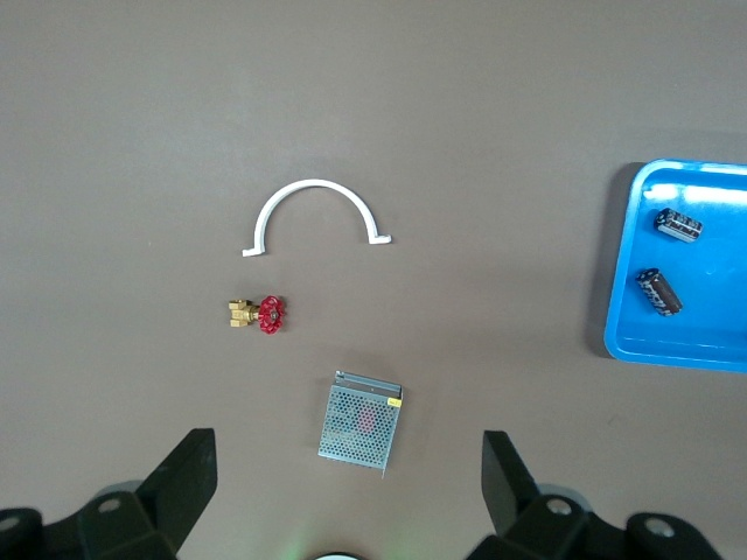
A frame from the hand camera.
Up or down from the gripper's aim in the wrist cam: how far to the white curved clip?
a. down by 8.3 cm
b. up by 8.3 cm

b

How much more must the gripper move forward for its fingers to be level with the white curved clip?
a. 26.8 cm
b. 43.9 cm
c. 72.0 cm

b

